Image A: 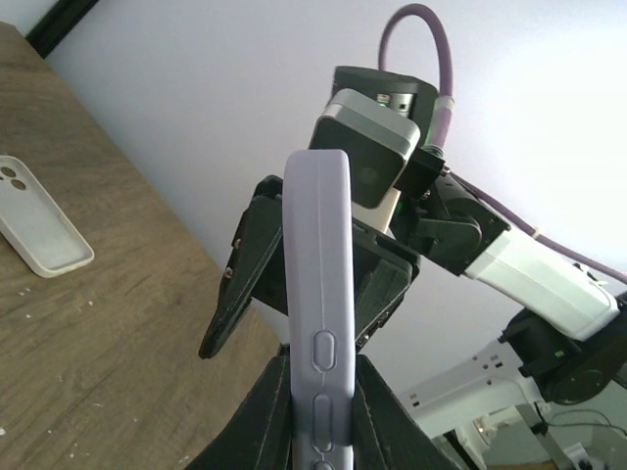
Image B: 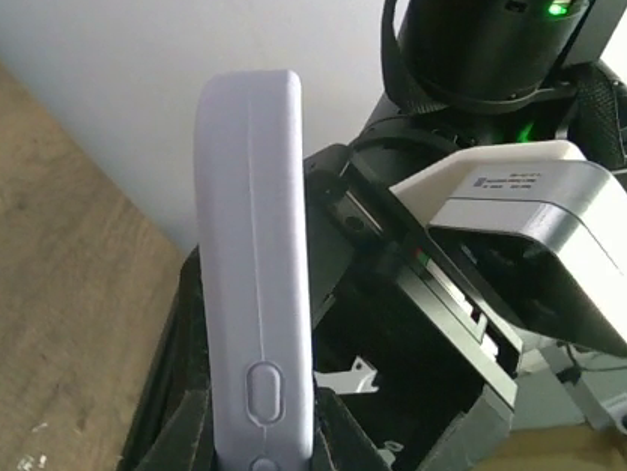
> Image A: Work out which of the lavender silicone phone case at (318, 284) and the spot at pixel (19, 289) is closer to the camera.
The lavender silicone phone case at (318, 284).
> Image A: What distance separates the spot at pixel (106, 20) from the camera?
Around 664 millimetres.
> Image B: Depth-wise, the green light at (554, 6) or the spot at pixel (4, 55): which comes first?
The green light at (554, 6).
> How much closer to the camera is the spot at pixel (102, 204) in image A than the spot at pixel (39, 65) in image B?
141 millimetres.
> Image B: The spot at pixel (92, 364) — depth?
Around 504 millimetres.
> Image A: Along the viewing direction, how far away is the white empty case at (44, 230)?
Around 425 millimetres.
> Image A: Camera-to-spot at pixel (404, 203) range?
Around 289 millimetres.
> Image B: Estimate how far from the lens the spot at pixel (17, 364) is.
Around 433 millimetres.
